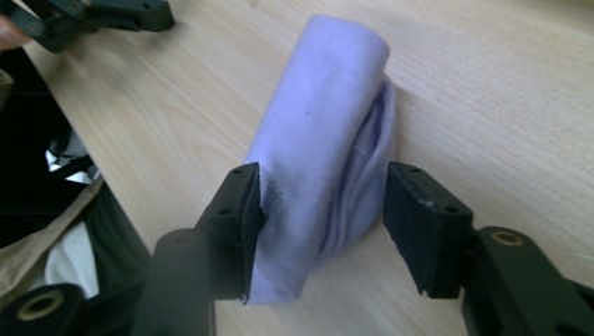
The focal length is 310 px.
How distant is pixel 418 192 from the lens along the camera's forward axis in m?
0.07

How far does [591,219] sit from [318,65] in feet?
0.30

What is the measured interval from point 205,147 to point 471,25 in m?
0.13

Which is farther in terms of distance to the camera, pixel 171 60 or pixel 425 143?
pixel 171 60

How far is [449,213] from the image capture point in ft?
0.21

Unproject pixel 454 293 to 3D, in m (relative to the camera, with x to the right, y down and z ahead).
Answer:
(0.037, 0.029, 0.070)

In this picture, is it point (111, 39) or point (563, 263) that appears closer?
point (563, 263)

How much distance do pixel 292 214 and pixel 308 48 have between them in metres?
0.06

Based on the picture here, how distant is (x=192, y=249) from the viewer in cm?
6.3

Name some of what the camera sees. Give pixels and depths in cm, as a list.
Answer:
- cloth (322,105): 10.1 cm

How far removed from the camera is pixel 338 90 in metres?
0.10

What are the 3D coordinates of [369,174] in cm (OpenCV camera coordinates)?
(2.2, 0.2, 9.4)

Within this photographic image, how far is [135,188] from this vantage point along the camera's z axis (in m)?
0.19

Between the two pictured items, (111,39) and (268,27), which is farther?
(111,39)

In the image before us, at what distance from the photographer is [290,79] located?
10.9 cm

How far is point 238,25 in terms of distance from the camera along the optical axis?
16.2 centimetres

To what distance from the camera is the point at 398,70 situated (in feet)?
0.39

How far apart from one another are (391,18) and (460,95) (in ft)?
0.14
